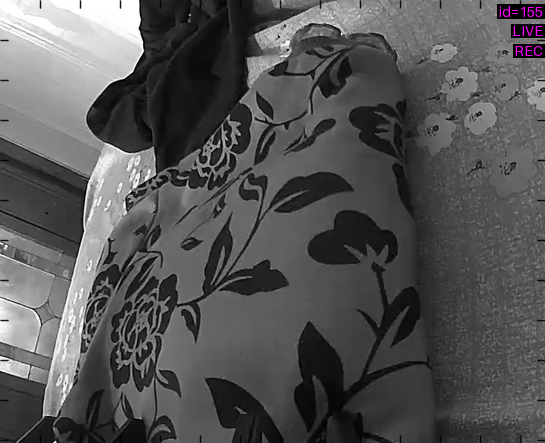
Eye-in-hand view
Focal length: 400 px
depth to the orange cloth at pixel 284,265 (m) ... 0.14
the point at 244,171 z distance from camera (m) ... 0.23
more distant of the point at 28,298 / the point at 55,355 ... point at 28,298
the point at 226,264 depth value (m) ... 0.17
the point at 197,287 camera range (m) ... 0.18
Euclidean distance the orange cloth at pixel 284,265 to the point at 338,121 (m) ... 0.07
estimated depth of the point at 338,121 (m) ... 0.17
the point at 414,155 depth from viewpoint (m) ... 0.19
